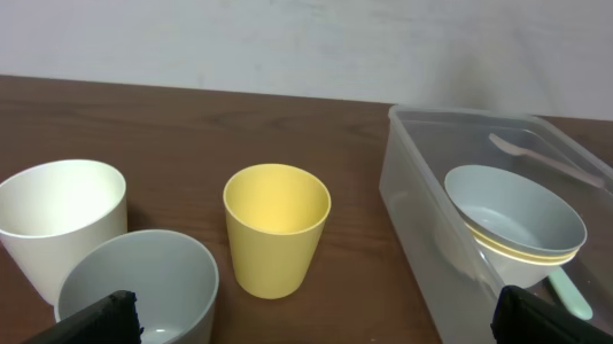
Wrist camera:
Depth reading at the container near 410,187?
By my estimate, the container near 410,187 is 12.6 inches from the camera.

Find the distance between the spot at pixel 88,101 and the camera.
Along the camera's viewing axis, the spot at pixel 88,101 is 20.2 inches out.

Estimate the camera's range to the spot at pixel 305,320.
The spot at pixel 305,320 has a depth from the camera of 11.0 inches.

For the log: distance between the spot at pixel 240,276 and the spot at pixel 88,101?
The estimated distance from the spot at pixel 88,101 to the spot at pixel 240,276 is 15.1 inches.

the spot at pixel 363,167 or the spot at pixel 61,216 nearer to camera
The nearer to the camera, of the spot at pixel 363,167 and the spot at pixel 61,216, is the spot at pixel 61,216.

